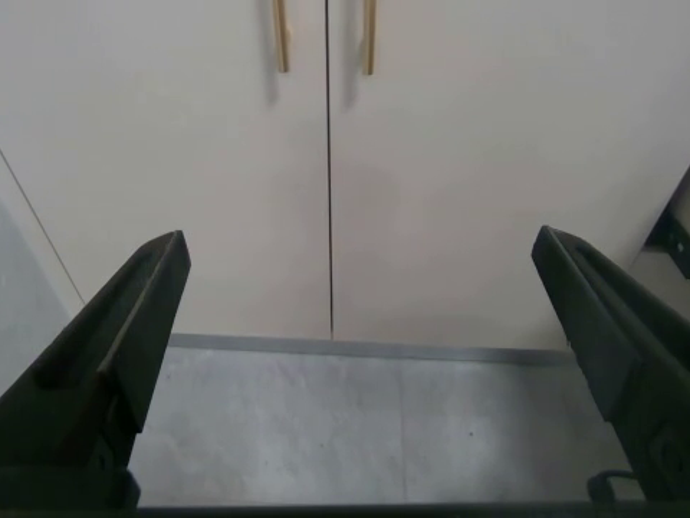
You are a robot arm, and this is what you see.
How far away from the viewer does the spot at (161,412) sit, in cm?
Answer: Approximately 76.9cm.
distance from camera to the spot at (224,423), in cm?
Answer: About 75.7cm from the camera.
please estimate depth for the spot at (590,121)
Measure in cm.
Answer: It's about 49.4cm away.
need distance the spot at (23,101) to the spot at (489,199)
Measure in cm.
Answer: roughly 53.3cm
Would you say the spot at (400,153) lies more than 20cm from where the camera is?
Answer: yes
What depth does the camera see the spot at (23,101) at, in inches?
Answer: About 19.5in from the camera.
